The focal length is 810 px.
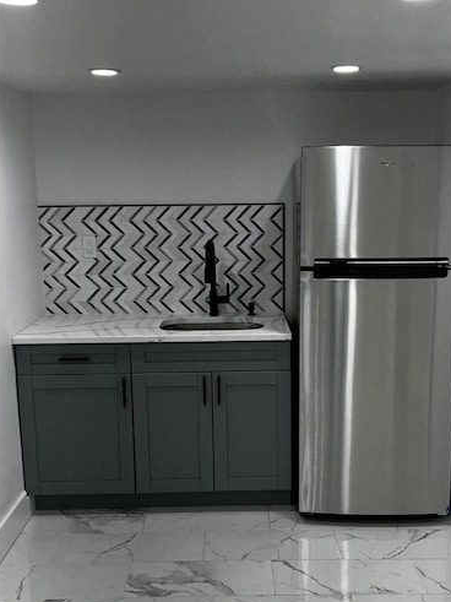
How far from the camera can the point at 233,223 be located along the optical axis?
4.54m

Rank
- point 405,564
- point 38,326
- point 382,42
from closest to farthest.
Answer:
point 382,42 < point 405,564 < point 38,326

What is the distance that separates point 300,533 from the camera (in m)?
3.82

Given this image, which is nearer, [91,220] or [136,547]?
[136,547]

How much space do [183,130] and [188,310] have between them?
0.98 meters

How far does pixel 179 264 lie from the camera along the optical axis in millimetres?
4577

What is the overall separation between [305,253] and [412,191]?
54 centimetres

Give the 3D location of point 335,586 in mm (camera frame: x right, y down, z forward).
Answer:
(451, 1173, 3263)

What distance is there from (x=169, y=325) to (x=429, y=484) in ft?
5.08

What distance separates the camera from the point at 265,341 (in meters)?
3.93

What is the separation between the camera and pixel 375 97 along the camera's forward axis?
4.42 meters

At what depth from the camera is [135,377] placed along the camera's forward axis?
3974 millimetres

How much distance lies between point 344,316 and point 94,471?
58.0 inches

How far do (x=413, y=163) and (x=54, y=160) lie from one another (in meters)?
2.00

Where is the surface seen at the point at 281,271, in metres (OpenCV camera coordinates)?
(0.31, -0.16, 4.56)

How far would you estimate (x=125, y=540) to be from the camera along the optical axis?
149 inches

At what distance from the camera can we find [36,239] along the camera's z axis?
451cm

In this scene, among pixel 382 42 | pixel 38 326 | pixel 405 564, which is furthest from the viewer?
pixel 38 326

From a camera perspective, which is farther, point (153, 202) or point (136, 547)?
point (153, 202)

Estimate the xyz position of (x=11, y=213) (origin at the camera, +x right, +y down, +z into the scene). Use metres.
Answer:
(-1.04, -0.42, 4.03)

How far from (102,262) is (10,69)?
55.4 inches

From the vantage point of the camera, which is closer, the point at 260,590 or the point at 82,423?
the point at 260,590

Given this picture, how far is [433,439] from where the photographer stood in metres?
3.79
